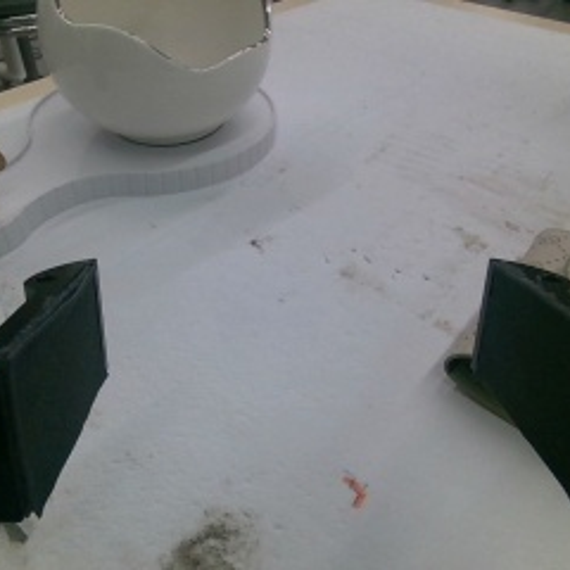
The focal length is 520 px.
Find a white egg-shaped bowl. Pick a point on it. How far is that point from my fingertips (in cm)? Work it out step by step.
Where the fingertips would meet: at (288, 319), depth ≈ 11.4 cm
White egg-shaped bowl: at (155, 62), depth ≈ 26.3 cm
Forward = object depth − fingertip depth = 26.3 − 11.4 = 14.9 cm
Right of the fingertips ≈ -5.5 cm
Down from the fingertips ≈ -12.1 cm
Straight-line distance = √(forward² + right² + down²) = √(14.9² + (-5.5)² + (-12.1)²) = 20.0 cm
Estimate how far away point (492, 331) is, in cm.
10.2
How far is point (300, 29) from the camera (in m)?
0.547
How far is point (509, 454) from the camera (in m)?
0.189
